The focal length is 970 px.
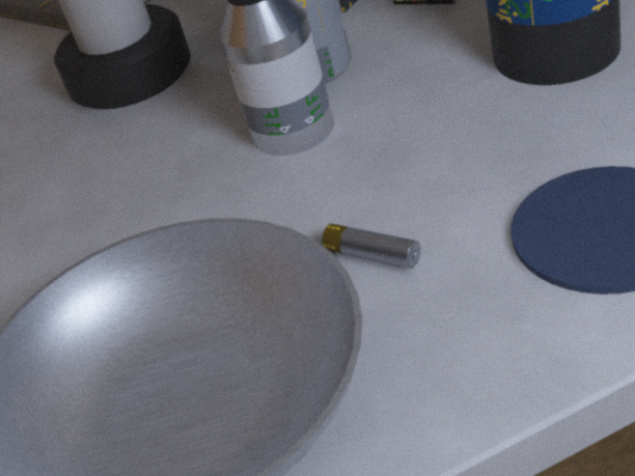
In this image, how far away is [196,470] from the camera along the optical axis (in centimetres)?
40.8

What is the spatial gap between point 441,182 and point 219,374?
6.58 inches

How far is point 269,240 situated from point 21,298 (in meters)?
0.162

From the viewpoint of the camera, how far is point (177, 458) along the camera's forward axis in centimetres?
41.5

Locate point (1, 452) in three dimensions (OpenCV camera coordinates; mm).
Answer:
(-135, 91, 408)

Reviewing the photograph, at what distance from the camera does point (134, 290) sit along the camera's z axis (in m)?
0.480

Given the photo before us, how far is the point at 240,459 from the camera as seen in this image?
407 mm

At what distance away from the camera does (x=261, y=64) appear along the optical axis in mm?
542

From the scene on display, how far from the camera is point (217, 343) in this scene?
46.4cm

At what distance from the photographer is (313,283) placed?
0.445m

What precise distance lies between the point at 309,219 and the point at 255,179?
57mm

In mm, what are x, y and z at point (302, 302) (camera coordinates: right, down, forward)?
(-7, 30, 450)

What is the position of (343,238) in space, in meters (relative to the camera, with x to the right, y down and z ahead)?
(0.013, 0.000, 0.489)

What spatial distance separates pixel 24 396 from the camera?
0.439 meters

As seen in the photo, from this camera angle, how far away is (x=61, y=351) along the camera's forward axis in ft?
1.514

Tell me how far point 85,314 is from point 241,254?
8.2cm
